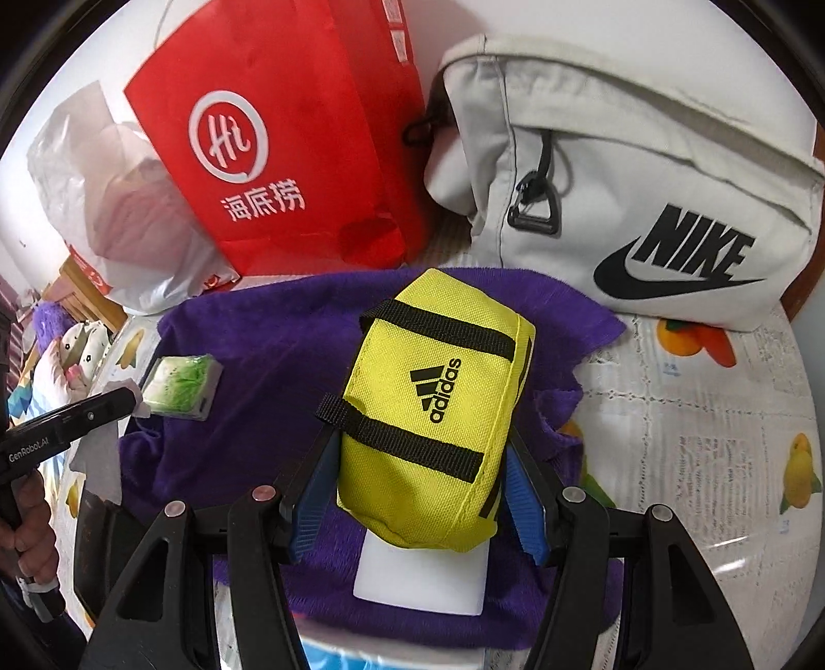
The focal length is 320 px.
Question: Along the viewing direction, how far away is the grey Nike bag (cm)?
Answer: 13.8 cm.

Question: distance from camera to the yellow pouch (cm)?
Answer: 11.0 cm.

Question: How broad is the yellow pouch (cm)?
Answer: 6.3 cm.

